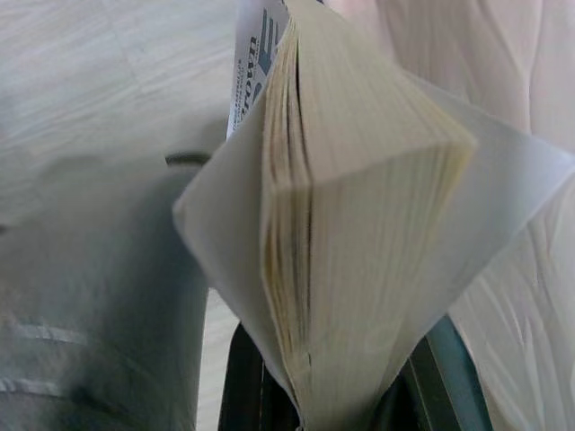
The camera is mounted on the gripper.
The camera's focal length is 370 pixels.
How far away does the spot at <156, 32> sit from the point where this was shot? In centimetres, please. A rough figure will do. Around 59 cm
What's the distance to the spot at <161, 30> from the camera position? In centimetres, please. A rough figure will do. Around 59 cm
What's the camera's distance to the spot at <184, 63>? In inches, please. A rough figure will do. Around 24 in
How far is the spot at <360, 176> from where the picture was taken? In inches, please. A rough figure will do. Around 2 in
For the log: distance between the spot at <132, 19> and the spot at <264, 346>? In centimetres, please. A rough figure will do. Around 67 cm
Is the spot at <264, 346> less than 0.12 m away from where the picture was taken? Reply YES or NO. YES
